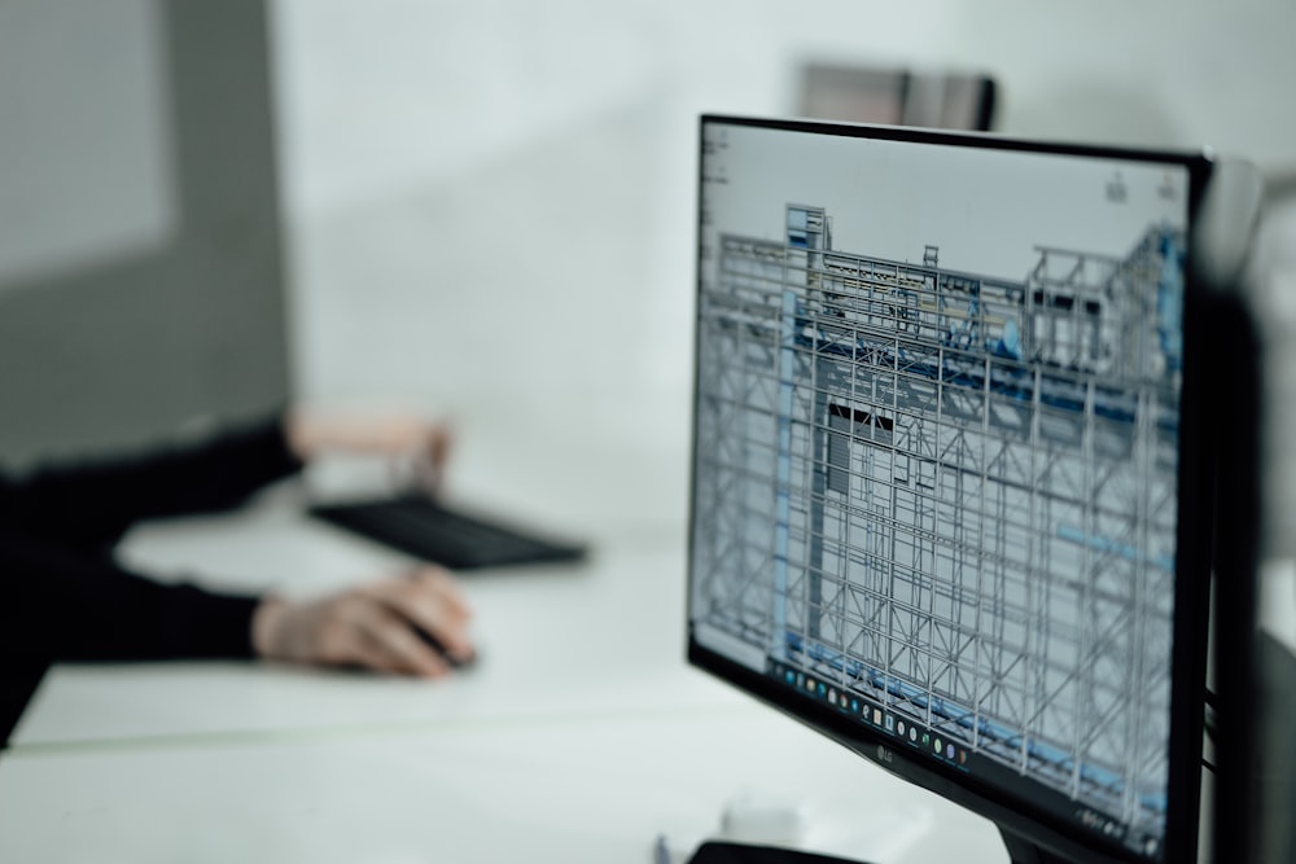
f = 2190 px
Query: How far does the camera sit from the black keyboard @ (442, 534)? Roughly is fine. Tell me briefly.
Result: It's roughly 2.4 metres from the lens.
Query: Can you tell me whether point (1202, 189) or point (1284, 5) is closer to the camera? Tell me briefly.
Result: Point (1202, 189) is the nearer one.
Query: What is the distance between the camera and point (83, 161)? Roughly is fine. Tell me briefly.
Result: About 3.1 metres from the camera.
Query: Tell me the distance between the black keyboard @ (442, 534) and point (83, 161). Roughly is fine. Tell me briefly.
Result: Approximately 1.0 metres.
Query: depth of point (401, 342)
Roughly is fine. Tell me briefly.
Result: It's roughly 3.2 metres from the lens.
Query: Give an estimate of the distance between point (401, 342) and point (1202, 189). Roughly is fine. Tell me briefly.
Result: I get 2.0 metres.
